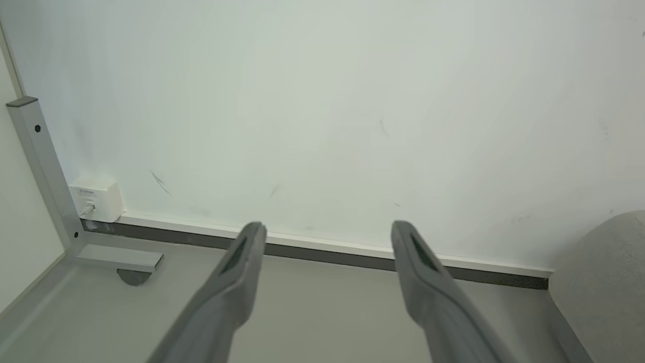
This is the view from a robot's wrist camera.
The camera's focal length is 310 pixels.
> I want to know how far the spot at (46, 192) is from the camera.
~21.1 inches
> What depth would a depth sensor at the camera report for the spot at (253, 348)?
~22.3 inches
> Report the depth value at the spot at (169, 24).
~22.0 inches
> The spot at (46, 50) closer than 50 inches to the lens? Answer yes or no.
yes
> Measure the spot at (602, 108) to the spot at (46, 192), straight line.
~40.9 inches
> Compute the norm of the vector from the spot at (518, 42) to the spot at (266, 286).
~27.2 inches
> For this image, determine the depth of the spot at (602, 108).
~23.0 inches
> Please compute the straight-line distance between the spot at (253, 348) and the spot at (46, 50).
~27.4 inches
